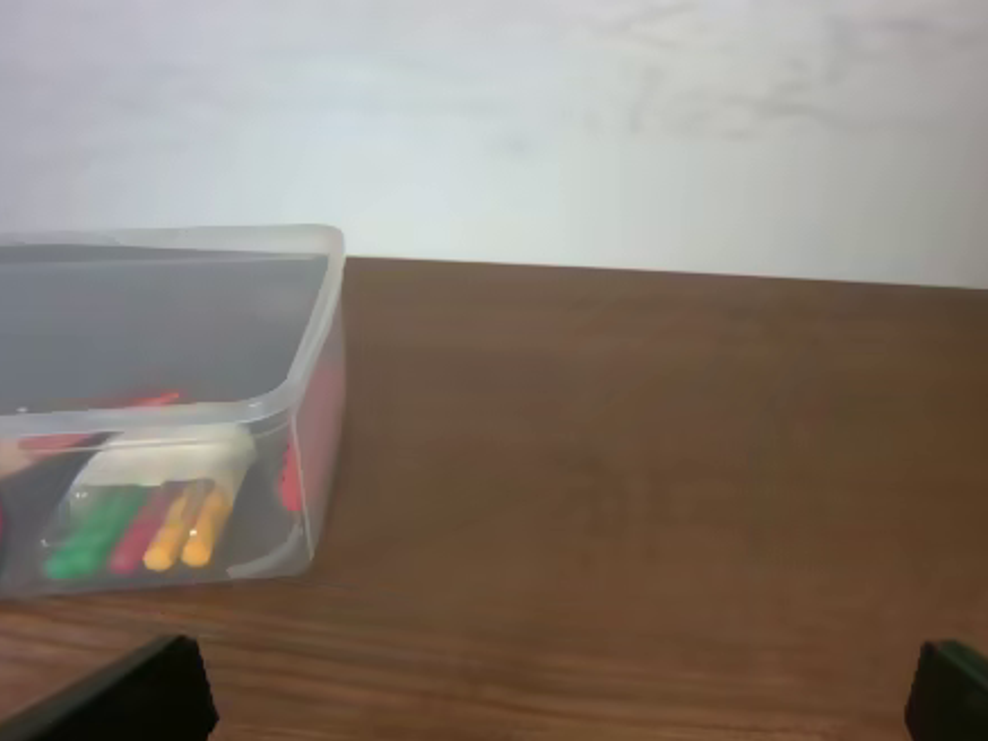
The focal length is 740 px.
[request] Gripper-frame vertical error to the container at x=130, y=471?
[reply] 62 mm down
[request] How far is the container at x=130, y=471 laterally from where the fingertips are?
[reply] 155 mm to the left
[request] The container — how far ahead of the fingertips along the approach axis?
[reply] Approximately 159 mm
